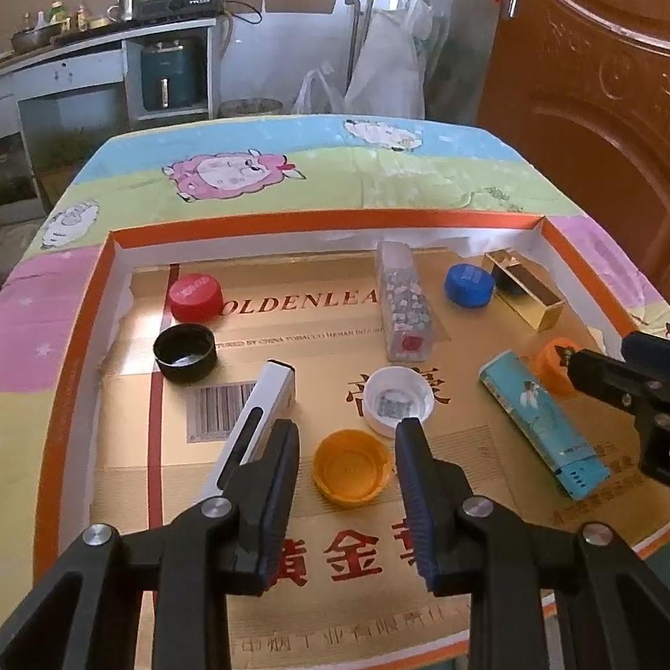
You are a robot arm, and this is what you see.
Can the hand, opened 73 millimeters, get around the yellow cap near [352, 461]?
Yes.
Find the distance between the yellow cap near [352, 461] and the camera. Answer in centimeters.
15.3
